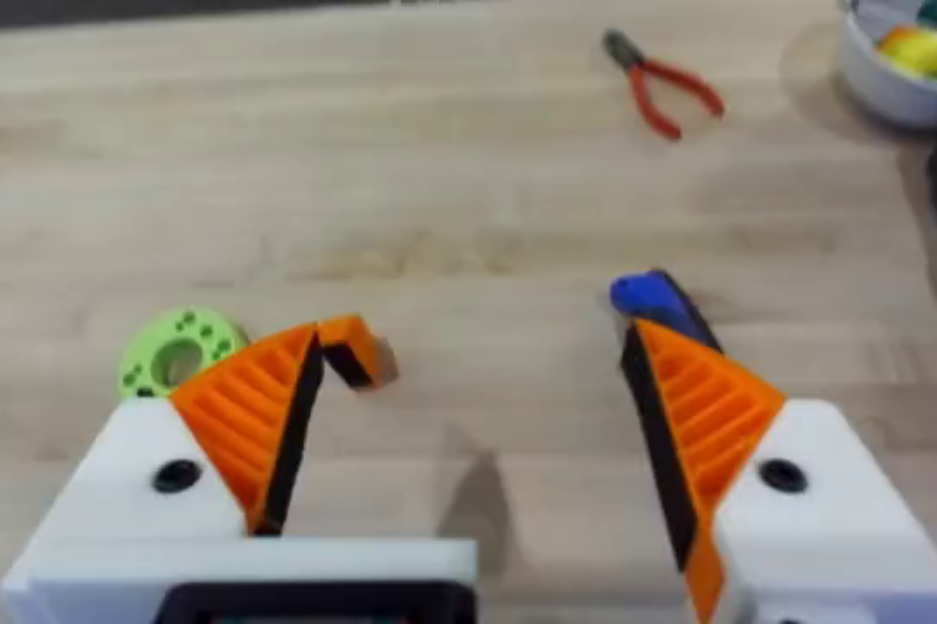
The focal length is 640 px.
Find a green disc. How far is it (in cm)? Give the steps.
Pixel: (191, 337)
Edges: (119, 383), (224, 319)
Size in the image = √((224 - 119)² + (383 - 319)²) = 123 px
True size ≈ 8.3 cm
Distance = focal length · true size / size in the image = 640 · 8.3 / 123 = 43.2 cm
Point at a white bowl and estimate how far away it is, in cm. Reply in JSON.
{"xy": [917, 103], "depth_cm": 45.1}
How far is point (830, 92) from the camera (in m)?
0.522
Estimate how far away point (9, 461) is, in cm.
44.5
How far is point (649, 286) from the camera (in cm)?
41.6
